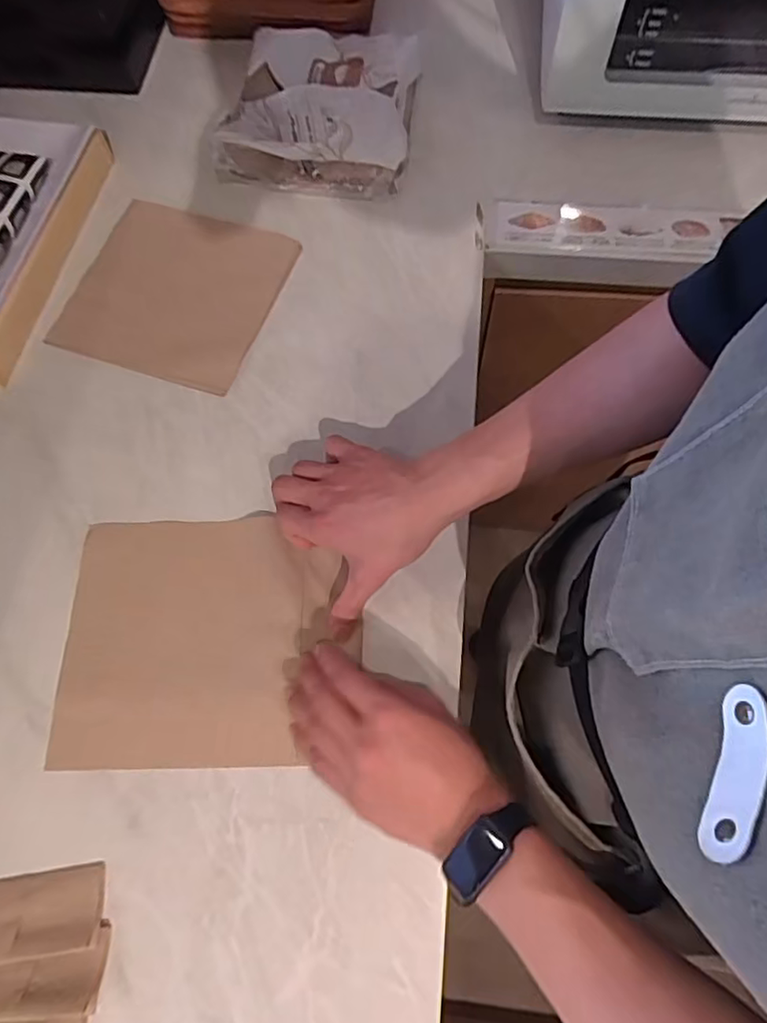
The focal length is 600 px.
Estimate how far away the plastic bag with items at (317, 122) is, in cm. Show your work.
Opposite edges: (214, 133), (409, 133)
Real size: about 22.2 cm
Apparent size = 409 - 214 = 195 px
Depth = focal length * real size / apparent size = 600 * 22.2 / 195 = 68.3 cm
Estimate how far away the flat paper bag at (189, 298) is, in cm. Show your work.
Opposite edges: (47, 342), (300, 248)
Real size: about 28.0 cm
Apparent size = sqrt((300 - 47)^2 + (342 - 248)^2) = 270 px
Depth = focal length * real size / apparent size = 600 * 28.0 / 270 = 62.2 cm
